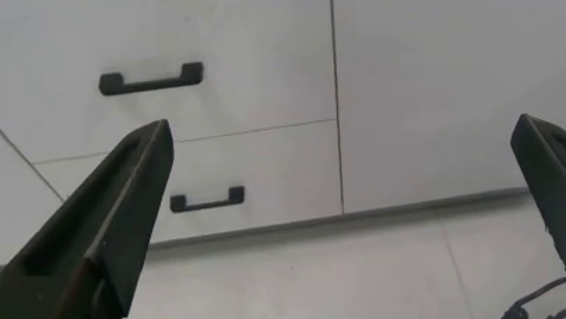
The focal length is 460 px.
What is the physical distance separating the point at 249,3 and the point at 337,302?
1.636 feet

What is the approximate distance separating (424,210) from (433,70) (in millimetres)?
376

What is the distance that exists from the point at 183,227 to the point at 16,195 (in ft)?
0.706

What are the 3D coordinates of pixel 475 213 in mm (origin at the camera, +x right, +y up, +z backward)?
(341, -95, -787)

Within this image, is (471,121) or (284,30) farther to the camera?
(471,121)

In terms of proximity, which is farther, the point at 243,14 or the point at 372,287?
the point at 372,287

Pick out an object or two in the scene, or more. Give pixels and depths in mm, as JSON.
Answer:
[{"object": "drawers", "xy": [215, 23], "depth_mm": 424}]

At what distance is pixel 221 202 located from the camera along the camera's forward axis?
2.011 ft

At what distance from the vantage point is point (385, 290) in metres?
0.729

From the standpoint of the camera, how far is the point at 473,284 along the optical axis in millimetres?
716

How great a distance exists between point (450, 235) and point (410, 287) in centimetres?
12.0

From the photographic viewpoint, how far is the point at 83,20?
413 mm

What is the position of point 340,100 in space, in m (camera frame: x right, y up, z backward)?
(0.065, 0.067, -0.511)

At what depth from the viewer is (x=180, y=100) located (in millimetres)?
494

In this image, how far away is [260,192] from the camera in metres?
0.631

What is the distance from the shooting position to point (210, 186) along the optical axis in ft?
2.004

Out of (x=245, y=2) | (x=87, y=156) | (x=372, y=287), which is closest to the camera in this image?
(x=245, y=2)

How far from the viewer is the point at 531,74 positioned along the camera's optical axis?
1.649 ft
